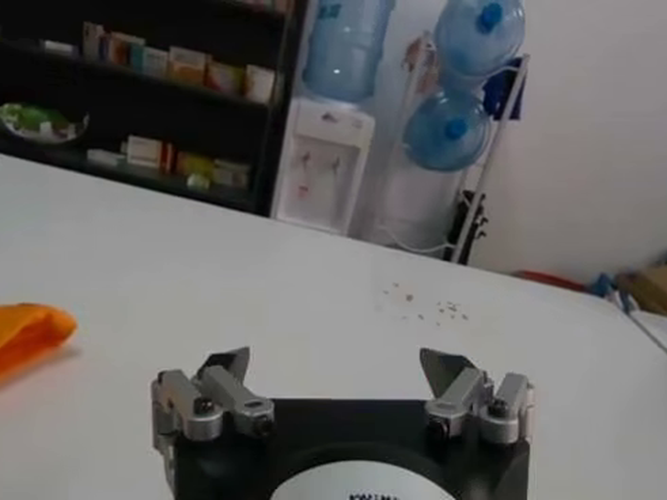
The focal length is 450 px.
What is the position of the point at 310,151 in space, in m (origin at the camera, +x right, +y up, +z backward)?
(-0.083, 0.348, -1.574)

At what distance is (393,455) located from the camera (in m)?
0.14

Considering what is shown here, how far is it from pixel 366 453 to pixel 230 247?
0.46 meters

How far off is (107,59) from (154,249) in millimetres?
1632

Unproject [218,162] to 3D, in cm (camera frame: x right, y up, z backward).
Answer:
(-49.2, 37.2, -187.1)

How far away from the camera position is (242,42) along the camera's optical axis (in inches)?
69.41

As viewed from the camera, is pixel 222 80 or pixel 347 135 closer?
pixel 347 135

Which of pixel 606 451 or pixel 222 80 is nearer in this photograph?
pixel 606 451

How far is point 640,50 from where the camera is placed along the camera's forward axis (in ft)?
5.74

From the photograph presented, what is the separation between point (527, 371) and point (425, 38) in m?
1.32

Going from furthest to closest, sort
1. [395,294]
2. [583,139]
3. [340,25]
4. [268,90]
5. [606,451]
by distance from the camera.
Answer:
[583,139] > [268,90] > [340,25] > [395,294] > [606,451]

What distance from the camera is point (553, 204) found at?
199.9cm

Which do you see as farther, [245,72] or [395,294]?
[245,72]

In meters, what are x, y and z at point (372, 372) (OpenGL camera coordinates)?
(0.035, -0.111, -0.405)

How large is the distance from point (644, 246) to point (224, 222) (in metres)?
2.11

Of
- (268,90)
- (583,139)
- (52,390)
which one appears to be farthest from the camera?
(583,139)

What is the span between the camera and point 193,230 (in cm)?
59.0

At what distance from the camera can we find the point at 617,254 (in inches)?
81.75

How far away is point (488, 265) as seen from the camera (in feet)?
6.98

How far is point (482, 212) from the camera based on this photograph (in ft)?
6.44

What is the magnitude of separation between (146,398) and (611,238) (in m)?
2.23

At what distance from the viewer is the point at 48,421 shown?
0.910 ft

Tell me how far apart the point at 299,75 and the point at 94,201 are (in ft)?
4.38
